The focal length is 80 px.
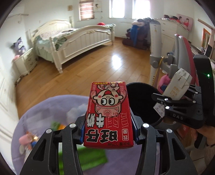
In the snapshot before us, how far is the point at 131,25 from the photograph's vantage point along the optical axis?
2.211 meters

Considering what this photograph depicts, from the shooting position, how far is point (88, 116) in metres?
0.090

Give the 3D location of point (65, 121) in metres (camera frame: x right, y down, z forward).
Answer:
(-0.119, 0.087, 0.199)

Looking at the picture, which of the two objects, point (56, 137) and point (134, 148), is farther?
point (134, 148)

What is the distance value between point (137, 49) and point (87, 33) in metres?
1.415

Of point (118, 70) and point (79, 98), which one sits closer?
point (79, 98)

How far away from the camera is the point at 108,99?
105mm

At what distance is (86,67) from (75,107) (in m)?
1.234

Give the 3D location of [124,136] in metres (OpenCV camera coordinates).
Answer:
(0.017, 0.047, 0.073)

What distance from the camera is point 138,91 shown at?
1.565ft

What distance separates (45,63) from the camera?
1655 millimetres

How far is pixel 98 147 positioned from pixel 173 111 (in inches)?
4.77

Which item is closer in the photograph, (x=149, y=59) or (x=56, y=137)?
(x=56, y=137)

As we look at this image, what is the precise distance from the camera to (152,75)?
1.799ft

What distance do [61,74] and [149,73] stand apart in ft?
4.898

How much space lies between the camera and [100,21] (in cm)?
260.0

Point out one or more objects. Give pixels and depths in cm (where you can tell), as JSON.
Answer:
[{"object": "purple cloth", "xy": [44, 111], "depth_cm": 20.7}, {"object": "white bed", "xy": [75, 40], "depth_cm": 123.1}, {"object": "green wrapper", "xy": [91, 156], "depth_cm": 13.5}, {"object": "black trash bin", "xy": [142, 102]}, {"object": "red milk carton", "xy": [109, 114], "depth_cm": 9.1}]

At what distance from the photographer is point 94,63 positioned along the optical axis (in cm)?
144.9
